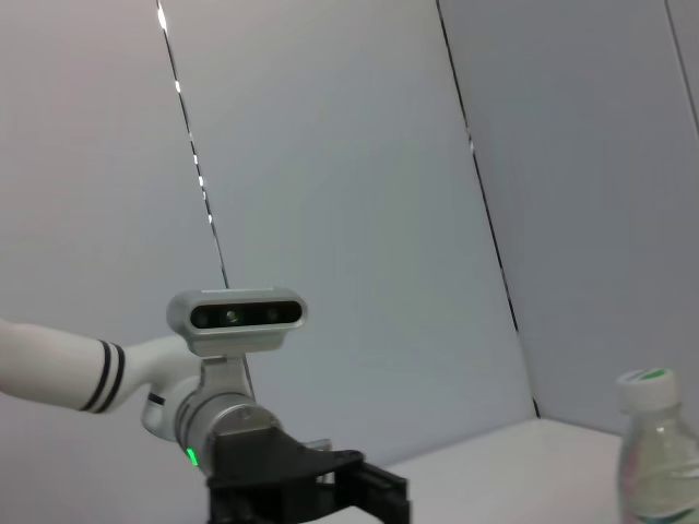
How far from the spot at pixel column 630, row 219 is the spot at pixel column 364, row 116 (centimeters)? ~40.0 centimeters
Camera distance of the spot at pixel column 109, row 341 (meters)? The spot at pixel column 109, row 341 sits about 0.848 meters away.
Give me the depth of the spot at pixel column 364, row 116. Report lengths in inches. Estimated at 37.3 inches.
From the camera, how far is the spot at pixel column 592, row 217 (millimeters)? 778 millimeters.
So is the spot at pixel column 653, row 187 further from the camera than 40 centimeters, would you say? Yes.
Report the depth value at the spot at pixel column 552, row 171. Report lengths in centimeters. Estimated at 82.6 centimeters.
